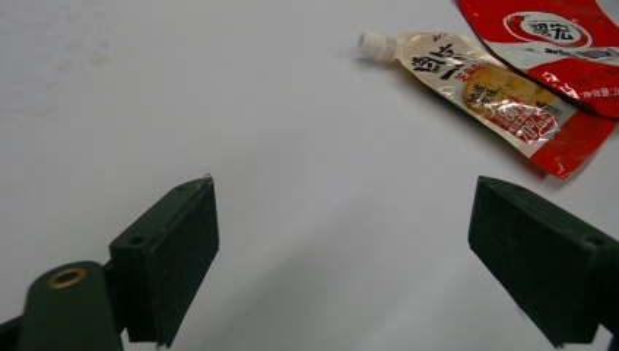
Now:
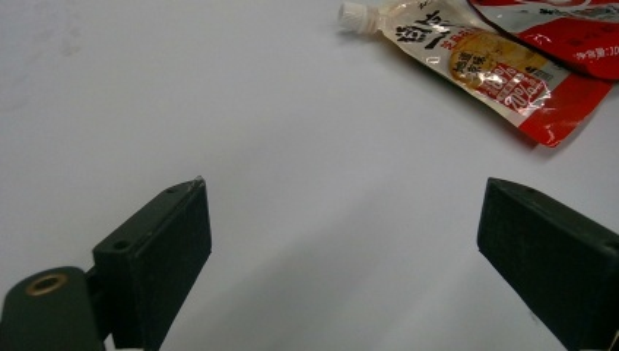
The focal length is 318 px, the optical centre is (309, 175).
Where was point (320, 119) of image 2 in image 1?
[340, 139]
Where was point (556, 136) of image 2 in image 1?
[566, 168]
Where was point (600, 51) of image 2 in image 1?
[605, 91]
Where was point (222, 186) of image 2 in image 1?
[245, 199]
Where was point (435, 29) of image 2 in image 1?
[449, 62]
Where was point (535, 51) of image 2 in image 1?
[543, 88]
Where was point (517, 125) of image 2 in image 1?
[528, 155]
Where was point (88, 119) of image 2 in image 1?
[115, 127]
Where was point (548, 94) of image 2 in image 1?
[557, 128]
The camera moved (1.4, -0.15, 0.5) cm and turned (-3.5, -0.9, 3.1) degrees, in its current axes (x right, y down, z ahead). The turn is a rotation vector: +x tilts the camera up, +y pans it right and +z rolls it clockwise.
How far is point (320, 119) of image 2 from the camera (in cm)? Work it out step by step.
In image 1: (340, 139)
Lens distortion: small
Without the rotation = (340, 139) rotated by (3.5, 0.9, -3.1) degrees = (343, 117)
Parallax in x = 343 - 320 = 23 px
Pixels from centre = 343 - 309 = 34 px
Depth = (focal length × move right - pixels from centre × move ahead) / parallax = (318 × 1.4 - 34 × 0.5) / 23 = (445.2 - 17) / 23 = 428.2 / 23 = 18.6 cm
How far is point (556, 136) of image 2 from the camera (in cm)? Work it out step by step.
In image 1: (566, 168)
Lens distortion: small
Without the rotation = (566, 168) rotated by (3.5, 0.9, -3.1) degrees = (574, 134)
Parallax in x = 574 - 556 = 18 px
Pixels from centre = 574 - 309 = 265 px
Depth = (focal length × move right - pixels from centre × move ahead) / parallax = (318 × 1.4 - 265 × 0.5) / 18 = (445.2 - 132.5) / 18 = 312.7 / 18 = 17.4 cm
